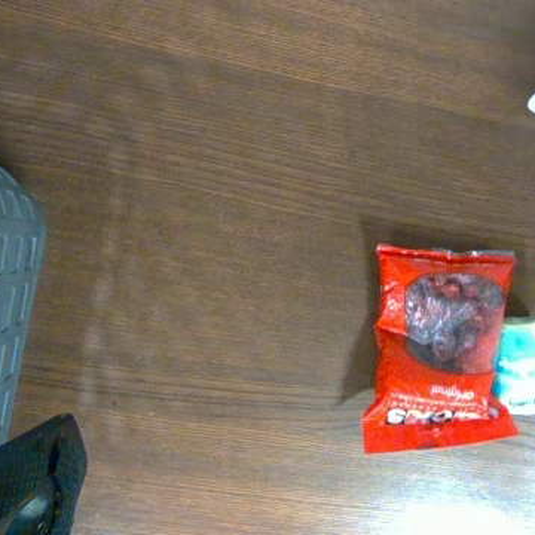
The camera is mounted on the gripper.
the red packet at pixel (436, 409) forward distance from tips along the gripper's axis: 21.0 centimetres
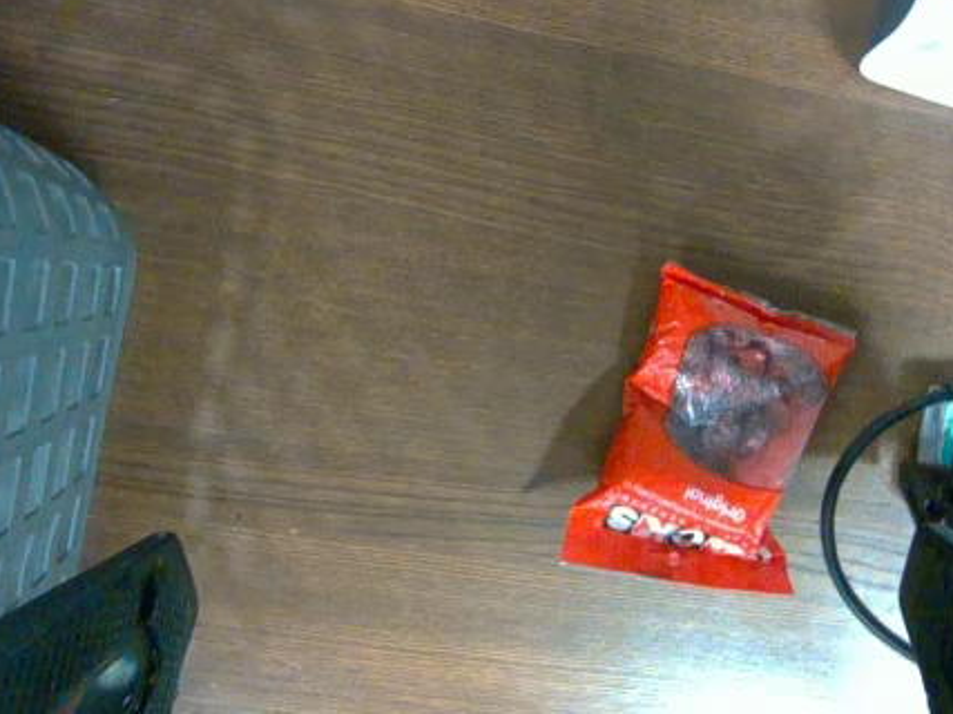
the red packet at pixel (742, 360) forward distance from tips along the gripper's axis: 25.1 centimetres
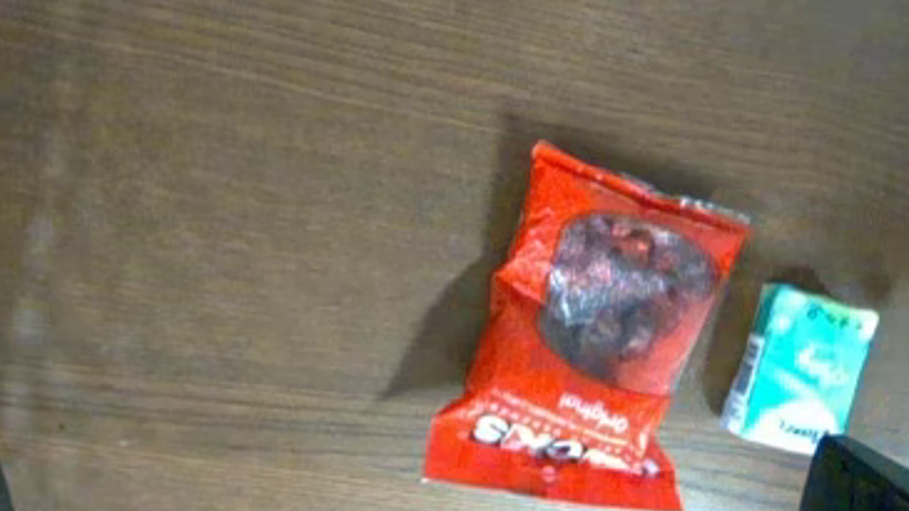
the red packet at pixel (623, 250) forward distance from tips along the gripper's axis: 25.2 centimetres
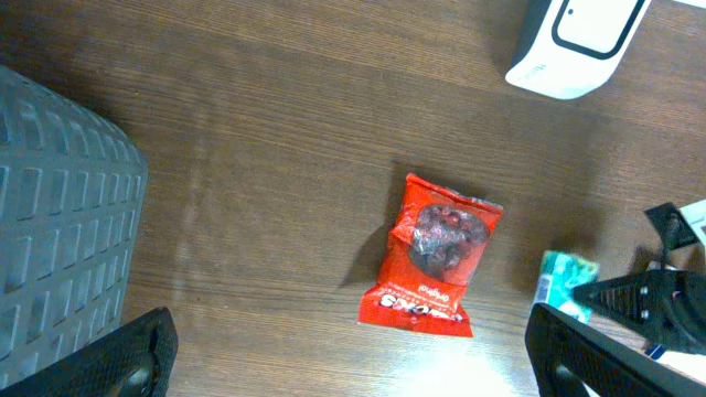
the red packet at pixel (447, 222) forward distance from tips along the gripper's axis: 25.1 centimetres
